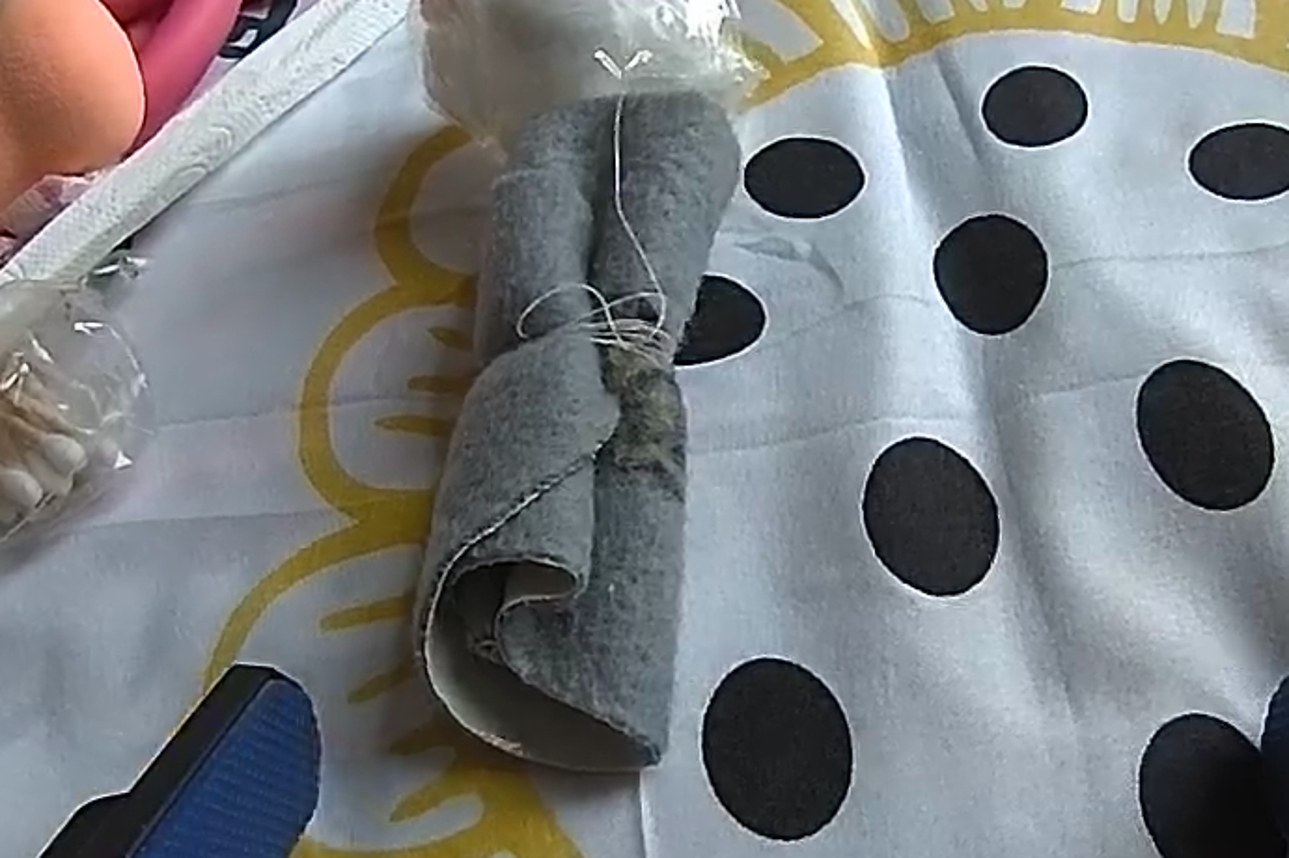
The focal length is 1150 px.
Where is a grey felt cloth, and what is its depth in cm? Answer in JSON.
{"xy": [556, 545], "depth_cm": 11.1}
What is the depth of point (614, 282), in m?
0.14
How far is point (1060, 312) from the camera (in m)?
0.15
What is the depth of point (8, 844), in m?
0.12
